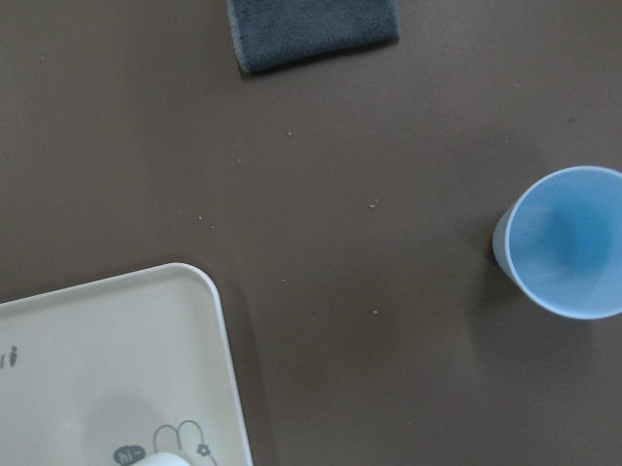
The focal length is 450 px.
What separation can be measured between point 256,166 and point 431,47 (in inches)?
6.16

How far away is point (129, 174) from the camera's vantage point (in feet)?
1.21

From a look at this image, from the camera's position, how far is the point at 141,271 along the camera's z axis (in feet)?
1.16

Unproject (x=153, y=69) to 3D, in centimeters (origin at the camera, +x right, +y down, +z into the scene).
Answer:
(-13.0, -13.3, 36.7)

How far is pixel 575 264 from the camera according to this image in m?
0.30

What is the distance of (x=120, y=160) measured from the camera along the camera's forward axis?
370 mm

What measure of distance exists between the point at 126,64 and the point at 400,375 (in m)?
0.33

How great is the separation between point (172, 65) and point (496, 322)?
0.32 meters

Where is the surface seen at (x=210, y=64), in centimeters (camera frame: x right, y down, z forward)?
(-8.1, -13.3, 35.8)

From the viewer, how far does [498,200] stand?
31.5 cm

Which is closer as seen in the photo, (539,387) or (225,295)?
(539,387)

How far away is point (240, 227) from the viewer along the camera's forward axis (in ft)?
1.14

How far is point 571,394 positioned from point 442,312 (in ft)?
0.33

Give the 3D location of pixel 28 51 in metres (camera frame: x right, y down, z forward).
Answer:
(-0.247, -0.157, 0.390)

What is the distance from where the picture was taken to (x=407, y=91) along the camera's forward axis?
0.33 metres

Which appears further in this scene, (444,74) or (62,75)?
(62,75)

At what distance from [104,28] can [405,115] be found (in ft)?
0.86

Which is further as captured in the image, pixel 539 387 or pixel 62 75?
pixel 62 75

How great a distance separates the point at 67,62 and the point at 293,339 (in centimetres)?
30.1

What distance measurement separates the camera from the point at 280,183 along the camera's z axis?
34.4 cm

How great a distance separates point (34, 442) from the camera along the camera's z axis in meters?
0.37
